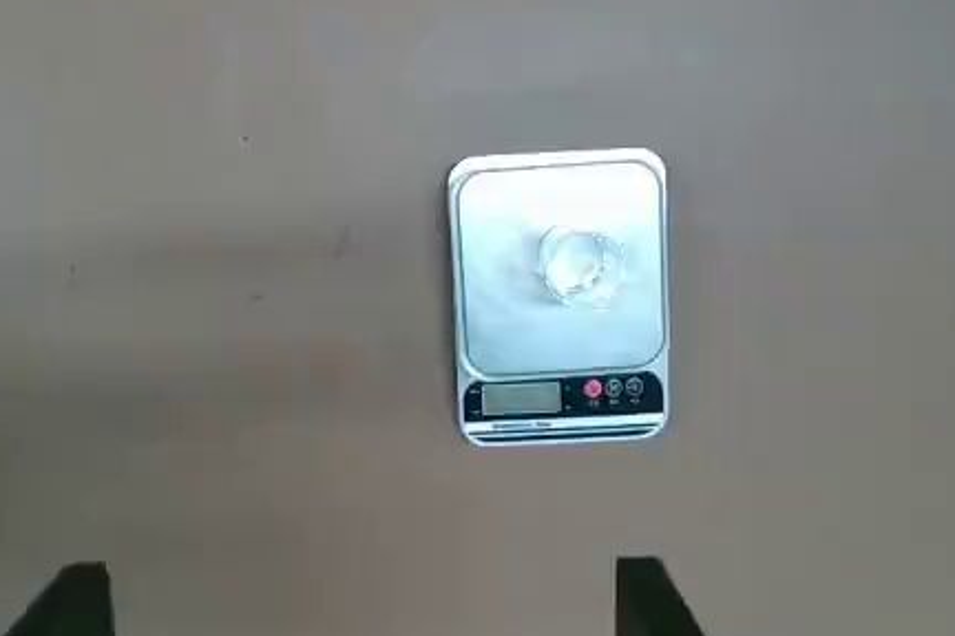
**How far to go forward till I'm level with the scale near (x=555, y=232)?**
41.7 cm.

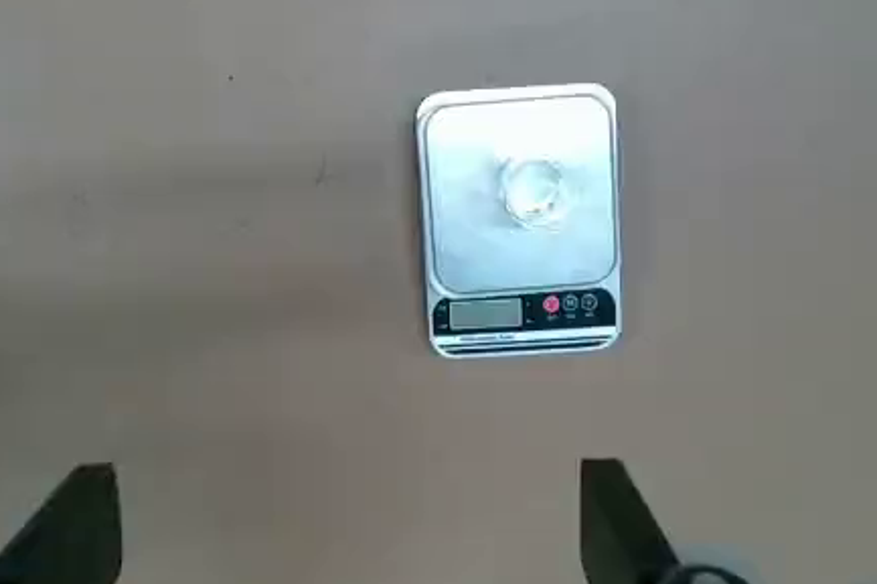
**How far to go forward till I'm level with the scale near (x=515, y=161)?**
41.8 cm.

